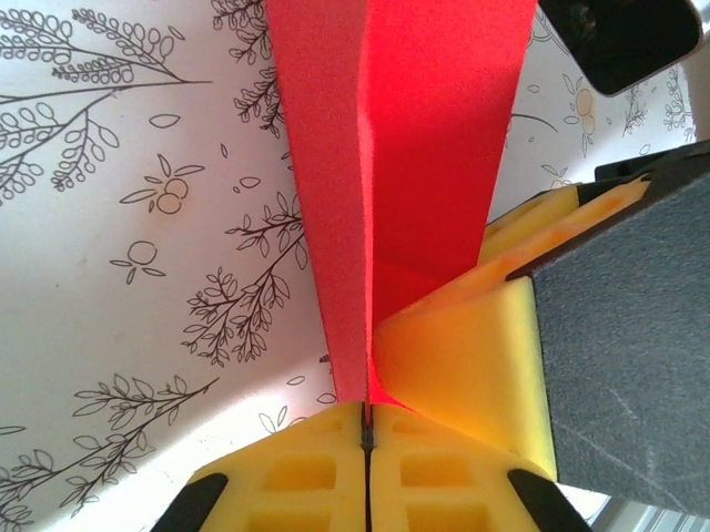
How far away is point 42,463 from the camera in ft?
0.30

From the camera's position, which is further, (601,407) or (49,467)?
(49,467)

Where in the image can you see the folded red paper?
(405, 133)

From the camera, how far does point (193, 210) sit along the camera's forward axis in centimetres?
10.3

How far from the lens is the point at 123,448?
9.9cm

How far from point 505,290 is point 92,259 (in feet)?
0.28

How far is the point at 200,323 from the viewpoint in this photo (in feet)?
0.35

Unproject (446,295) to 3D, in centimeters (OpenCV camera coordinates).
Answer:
(1.8, 0.6, 8.6)

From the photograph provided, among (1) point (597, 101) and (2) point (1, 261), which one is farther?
(1) point (597, 101)

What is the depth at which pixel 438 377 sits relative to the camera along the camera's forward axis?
0.09m

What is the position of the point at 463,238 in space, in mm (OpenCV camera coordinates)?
(29, -8, 119)

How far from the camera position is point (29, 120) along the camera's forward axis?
0.09 m

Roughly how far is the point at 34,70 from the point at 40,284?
0.141ft

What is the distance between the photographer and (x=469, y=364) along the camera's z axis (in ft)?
0.26

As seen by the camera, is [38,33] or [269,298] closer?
[38,33]

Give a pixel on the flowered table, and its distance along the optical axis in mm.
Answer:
(133,222), 97 mm

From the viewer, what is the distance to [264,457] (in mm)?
68

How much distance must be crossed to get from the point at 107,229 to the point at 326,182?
5.1 centimetres

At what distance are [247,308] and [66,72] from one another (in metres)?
0.07
